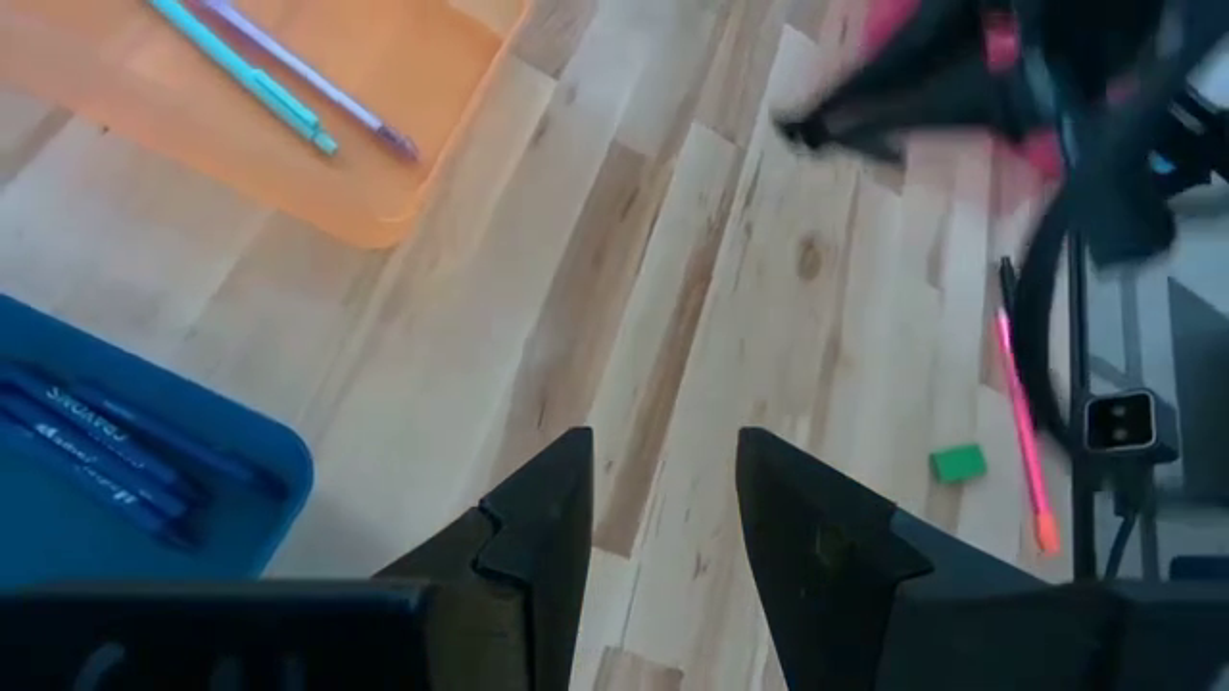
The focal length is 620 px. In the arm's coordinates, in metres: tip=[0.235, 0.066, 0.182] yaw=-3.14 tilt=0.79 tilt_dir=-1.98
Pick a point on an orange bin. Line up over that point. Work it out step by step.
Orange bin: pixel (96, 54)
Spot straight below the gripper: (479, 537)
Gap right in the picture ≈ -0.193 m
Gap up in the picture ≈ 0.205 m
Picture right, in the arm's axes = (cos(yaw), sin(yaw)) = (cos(-3.14), sin(-3.14)) = (-1.000, -0.002)
Picture up, in the arm's axes = (-sin(yaw), cos(yaw)) = (0.002, -1.000)
Move = gap right · picture right + gap up · picture up = -0.193 · (-1.000, -0.002) + 0.205 · (0.002, -1.000) = (0.193, -0.205) m
Target = tip + move = (0.235, 0.066) + (0.193, -0.205) = (0.428, -0.139) m
Length of the move = √(0.193² + (-0.205)²) = 0.282 m
Lined up before the move (within 0.02 m)? 0.282 ≥ 0.02, so no
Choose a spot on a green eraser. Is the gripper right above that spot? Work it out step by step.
Green eraser: pixel (957, 461)
Spot straight below the gripper: (479, 537)
Gap right in the picture ≈ 0.309 m
Gap up in the picture ≈ 0.057 m
Picture right, in the arm's axes = (cos(yaw), sin(yaw)) = (cos(-3.14), sin(-3.14)) = (-1.000, -0.002)
Picture up, in the arm's axes = (-sin(yaw), cos(yaw)) = (0.002, -1.000)
Move = gap right · picture right + gap up · picture up = 0.309 · (-1.000, -0.002) + 0.057 · (0.002, -1.000) = (-0.309, -0.058) m
Target = tip + move = (0.235, 0.066) + (-0.309, -0.058) = (-0.074, 0.008) m
Length of the move = √((-0.309)² + (-0.058)²) = 0.314 m
Lined up (within 0.02 m)? 0.314 ≥ 0.02, so no
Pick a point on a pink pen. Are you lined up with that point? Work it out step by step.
Pink pen: pixel (1039, 498)
Spot straight below the gripper: (479, 537)
Gap right in the picture ≈ 0.382 m
Gap up in the picture ≈ 0.036 m
Picture right, in the arm's axes = (cos(yaw), sin(yaw)) = (cos(-3.14), sin(-3.14)) = (-1.000, -0.002)
Picture up, in the arm's axes = (-sin(yaw), cos(yaw)) = (0.002, -1.000)
Move = gap right · picture right + gap up · picture up = 0.382 · (-1.000, -0.002) + 0.036 · (0.002, -1.000) = (-0.382, -0.037) m
Target = tip + move = (0.235, 0.066) + (-0.382, -0.037) = (-0.147, 0.029) m
Length of the move = √((-0.382)² + (-0.037)²) = 0.384 m
Lined up (within 0.02 m)? 0.384 ≥ 0.02, so no
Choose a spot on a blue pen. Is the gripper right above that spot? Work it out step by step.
Blue pen: pixel (258, 83)
Spot straight below the gripper: (479, 537)
Gap right in the picture ≈ -0.127 m
Gap up in the picture ≈ 0.206 m
Picture right, in the arm's axes = (cos(yaw), sin(yaw)) = (cos(-3.14), sin(-3.14)) = (-1.000, -0.002)
Picture up, in the arm's axes = (-sin(yaw), cos(yaw)) = (0.002, -1.000)
Move = gap right · picture right + gap up · picture up = -0.127 · (-1.000, -0.002) + 0.206 · (0.002, -1.000) = (0.127, -0.206) m
Target = tip + move = (0.235, 0.066) + (0.127, -0.206) = (0.362, -0.140) m
Length of the move = √(0.127² + (-0.206)²) = 0.242 m
Lined up (within 0.02 m)? 0.242 ≥ 0.02, so no
